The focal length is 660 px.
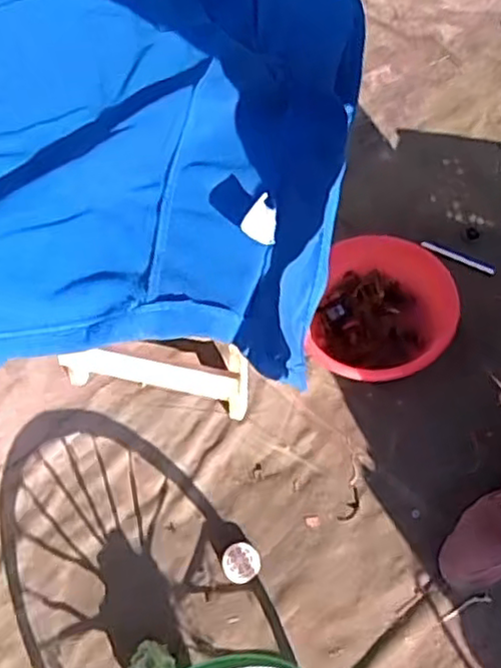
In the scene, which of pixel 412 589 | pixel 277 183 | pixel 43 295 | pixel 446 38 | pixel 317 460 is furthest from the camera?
pixel 446 38

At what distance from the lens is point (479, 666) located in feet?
2.85

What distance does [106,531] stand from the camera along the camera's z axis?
1.02 metres

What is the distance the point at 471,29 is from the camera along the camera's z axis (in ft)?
4.64

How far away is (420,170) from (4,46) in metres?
0.77

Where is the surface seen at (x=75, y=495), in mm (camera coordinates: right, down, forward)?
(-266, 246, 1049)

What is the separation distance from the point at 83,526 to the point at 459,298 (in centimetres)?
70.4

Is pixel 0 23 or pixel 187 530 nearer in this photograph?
pixel 0 23

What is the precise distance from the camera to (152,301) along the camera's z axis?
595 mm

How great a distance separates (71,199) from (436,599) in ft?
2.32

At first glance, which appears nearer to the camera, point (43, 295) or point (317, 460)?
point (43, 295)

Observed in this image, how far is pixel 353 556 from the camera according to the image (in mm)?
954

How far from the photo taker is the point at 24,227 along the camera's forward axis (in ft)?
2.07

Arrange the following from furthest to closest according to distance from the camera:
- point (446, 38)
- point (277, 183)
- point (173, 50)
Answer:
point (446, 38)
point (173, 50)
point (277, 183)

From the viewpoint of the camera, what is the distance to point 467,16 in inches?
56.46

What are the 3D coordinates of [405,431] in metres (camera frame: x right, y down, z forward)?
(0.245, 0.153, 1.040)

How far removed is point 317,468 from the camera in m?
1.02

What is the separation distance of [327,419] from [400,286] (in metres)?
0.27

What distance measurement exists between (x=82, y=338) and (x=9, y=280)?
8.7cm

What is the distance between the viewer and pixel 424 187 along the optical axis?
122.5 cm

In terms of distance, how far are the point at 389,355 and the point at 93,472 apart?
50.8 centimetres

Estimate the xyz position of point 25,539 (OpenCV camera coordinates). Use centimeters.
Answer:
(-33.1, 30.3, 102.0)

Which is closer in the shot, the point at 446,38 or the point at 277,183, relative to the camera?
the point at 277,183
